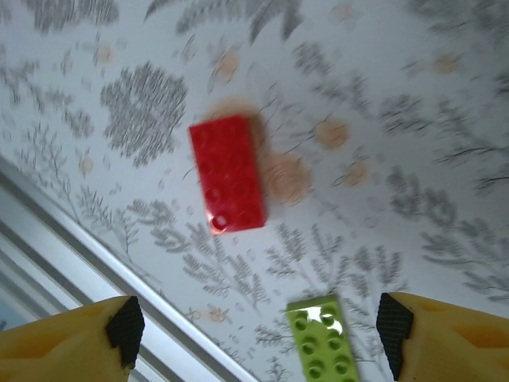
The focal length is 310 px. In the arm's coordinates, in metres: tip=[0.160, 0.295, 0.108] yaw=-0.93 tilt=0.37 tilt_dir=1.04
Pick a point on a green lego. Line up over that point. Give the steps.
Green lego: at (322, 341)
Going straight down, the gripper lands at: (282, 232)
Gap right in the image ≈ 0.024 m
Gap up in the image ≈ -0.065 m
Image right, in the arm's axes = (cos(yaw), sin(yaw)) = (cos(-0.93), sin(-0.93)) = (0.598, -0.802)
Image up, in the arm's axes = (-sin(yaw), cos(yaw)) = (0.802, 0.598)
Move = gap right × image right + gap up × image up = 0.024 × (0.598, -0.802) + (-0.065) × (0.802, 0.598) = (-0.038, -0.058) m
Target = tip + move = (0.160, 0.295) + (-0.038, -0.058) = (0.122, 0.237) m
Distance to move = √((-0.038)² + (-0.058)²) = 0.069 m
Lined up before moving (within 0.02 m)? 0.069 ≥ 0.02, so no
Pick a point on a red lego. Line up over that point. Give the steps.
Red lego: at (225, 155)
Going straight down, the gripper lands at: (282, 232)
Gap right in the image ≈ -0.030 m
Gap up in the image ≈ 0.047 m
Image right, in the arm's axes = (cos(yaw), sin(yaw)) = (cos(-0.93), sin(-0.93)) = (0.598, -0.802)
Image up, in the arm's axes = (-sin(yaw), cos(yaw)) = (0.802, 0.598)
Move = gap right × image right + gap up × image up = -0.030 × (0.598, -0.802) + 0.047 × (0.802, 0.598) = (0.020, 0.052) m
Target = tip + move = (0.160, 0.295) + (0.020, 0.052) = (0.180, 0.347) m
Distance to move = √(0.020² + 0.052²) = 0.056 m
Lined up before moving (within 0.02 m)? 0.056 ≥ 0.02, so no
